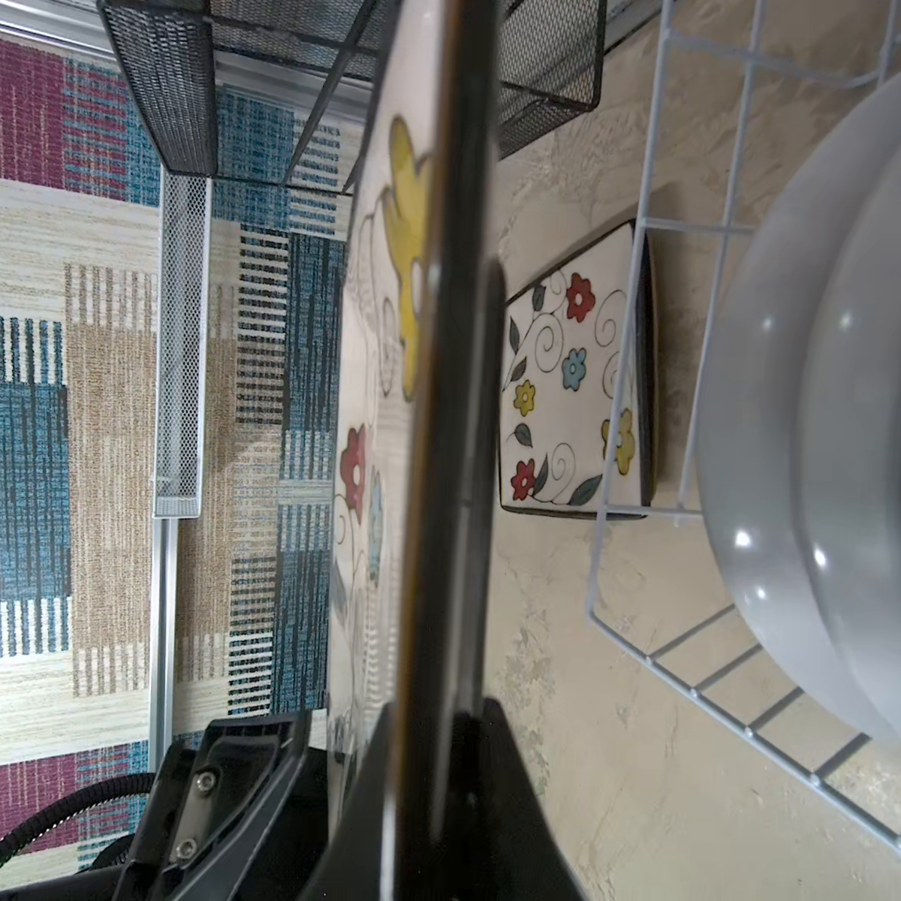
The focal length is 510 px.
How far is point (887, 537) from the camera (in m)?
0.108
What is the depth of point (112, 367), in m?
0.643
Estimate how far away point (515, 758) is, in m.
0.078
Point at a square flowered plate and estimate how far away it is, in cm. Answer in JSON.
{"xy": [565, 314], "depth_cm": 47.7}
